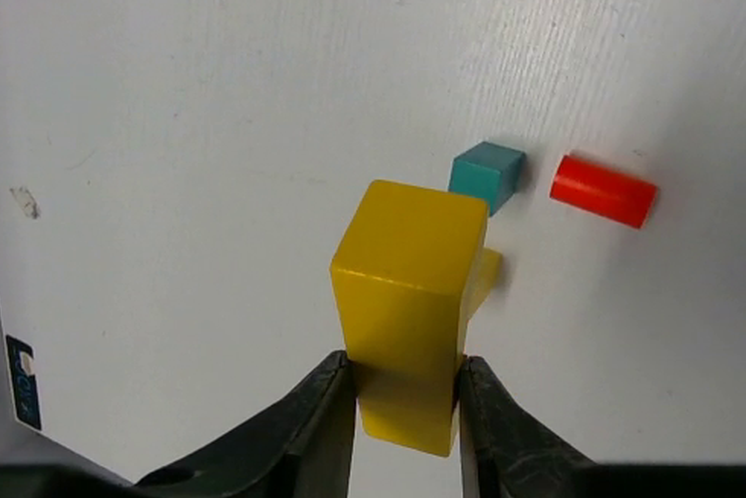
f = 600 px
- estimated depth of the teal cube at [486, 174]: 12 inches.
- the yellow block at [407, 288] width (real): 1 inch.
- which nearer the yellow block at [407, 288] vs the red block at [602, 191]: The yellow block.
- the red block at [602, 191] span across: 1 inch.
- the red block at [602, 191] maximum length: 2 inches.
